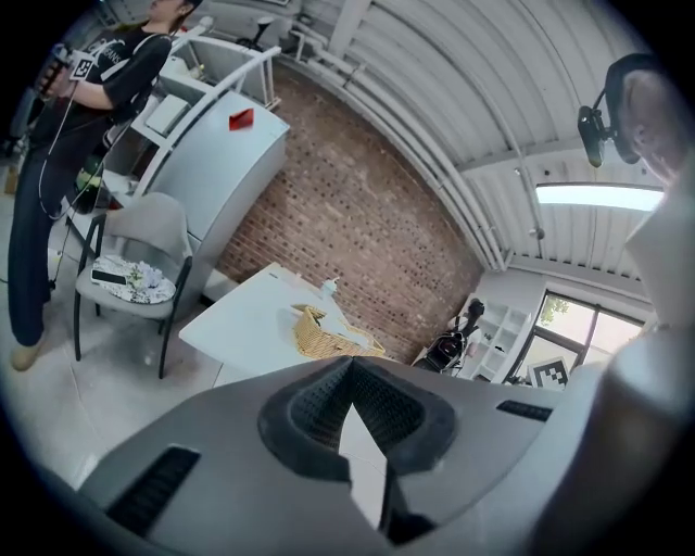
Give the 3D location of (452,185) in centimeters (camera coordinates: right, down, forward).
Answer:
(122.3, -108.5, 159.3)

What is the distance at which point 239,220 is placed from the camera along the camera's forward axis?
3.765 ft

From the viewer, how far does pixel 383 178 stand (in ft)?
5.26

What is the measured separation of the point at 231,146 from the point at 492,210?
9.571 ft

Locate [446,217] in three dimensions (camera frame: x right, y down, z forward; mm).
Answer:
(1369, -828, 2009)

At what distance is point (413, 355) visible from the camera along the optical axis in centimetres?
234.0

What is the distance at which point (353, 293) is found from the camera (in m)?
1.77

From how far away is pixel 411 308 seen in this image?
82.62 inches

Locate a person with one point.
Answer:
(65, 142)

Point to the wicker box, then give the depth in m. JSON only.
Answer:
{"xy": [325, 339], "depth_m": 0.412}

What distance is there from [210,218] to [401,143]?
73.38 inches

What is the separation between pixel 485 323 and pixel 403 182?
2289 mm

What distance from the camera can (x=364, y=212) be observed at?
1616 mm

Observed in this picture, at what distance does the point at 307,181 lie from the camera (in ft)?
4.51

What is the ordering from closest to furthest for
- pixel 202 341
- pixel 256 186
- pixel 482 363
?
1. pixel 202 341
2. pixel 256 186
3. pixel 482 363

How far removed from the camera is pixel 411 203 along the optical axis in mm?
1777

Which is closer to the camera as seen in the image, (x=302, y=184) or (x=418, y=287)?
(x=302, y=184)

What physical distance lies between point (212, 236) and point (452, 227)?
268.2 centimetres

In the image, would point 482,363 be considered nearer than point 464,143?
No
